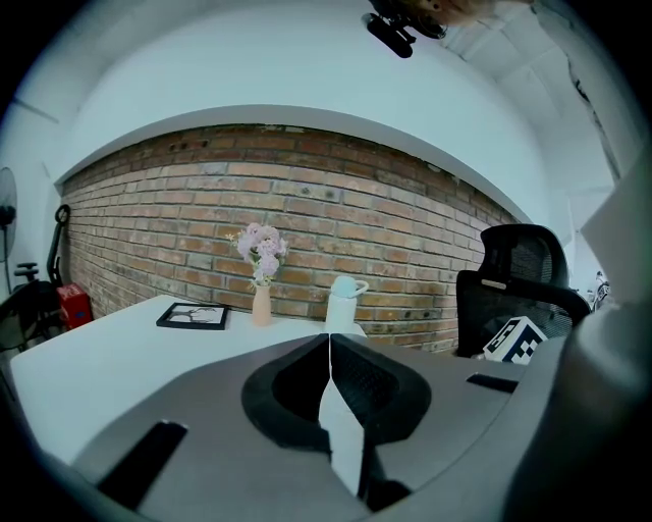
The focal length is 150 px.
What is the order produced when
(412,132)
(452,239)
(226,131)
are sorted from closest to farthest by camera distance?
(412,132) → (226,131) → (452,239)

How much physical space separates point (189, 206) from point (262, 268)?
45.7cm

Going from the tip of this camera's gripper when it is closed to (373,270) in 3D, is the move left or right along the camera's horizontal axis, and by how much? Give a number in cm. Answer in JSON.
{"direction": "right", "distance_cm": 16.1}

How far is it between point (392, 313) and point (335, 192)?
1.671ft

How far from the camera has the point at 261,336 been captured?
0.371m

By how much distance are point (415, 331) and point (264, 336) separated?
0.608 meters

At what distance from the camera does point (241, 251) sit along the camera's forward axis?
324 millimetres

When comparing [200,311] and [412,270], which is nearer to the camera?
[200,311]

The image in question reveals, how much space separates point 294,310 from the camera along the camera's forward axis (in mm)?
518

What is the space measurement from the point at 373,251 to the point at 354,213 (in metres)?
0.152

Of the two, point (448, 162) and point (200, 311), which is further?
point (448, 162)

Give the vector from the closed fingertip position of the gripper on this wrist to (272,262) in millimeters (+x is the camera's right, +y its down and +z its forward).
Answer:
(-126, -47, 214)

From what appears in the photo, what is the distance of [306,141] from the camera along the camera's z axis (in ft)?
1.580

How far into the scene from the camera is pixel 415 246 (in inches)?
22.05

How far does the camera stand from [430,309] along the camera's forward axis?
23.27 inches

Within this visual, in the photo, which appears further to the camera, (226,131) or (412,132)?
(226,131)

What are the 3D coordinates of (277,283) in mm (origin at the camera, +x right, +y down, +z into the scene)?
(-167, 83, 506)

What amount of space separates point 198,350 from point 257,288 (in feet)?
0.731

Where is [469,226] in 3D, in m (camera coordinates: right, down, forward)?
(0.710, -0.164, 0.596)

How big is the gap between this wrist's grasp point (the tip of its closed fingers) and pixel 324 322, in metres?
0.446

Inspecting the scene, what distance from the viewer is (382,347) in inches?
3.05

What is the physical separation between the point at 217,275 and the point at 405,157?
86.9 centimetres

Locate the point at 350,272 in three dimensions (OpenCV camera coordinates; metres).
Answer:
(0.085, 0.046, 0.536)

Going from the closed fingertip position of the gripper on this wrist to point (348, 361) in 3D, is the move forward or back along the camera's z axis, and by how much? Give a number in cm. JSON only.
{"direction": "back", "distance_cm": 3.3}

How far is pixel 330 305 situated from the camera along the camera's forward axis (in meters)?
0.430

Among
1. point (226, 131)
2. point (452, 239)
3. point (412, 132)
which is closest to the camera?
point (412, 132)

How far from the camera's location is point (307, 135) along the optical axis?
47.9 centimetres
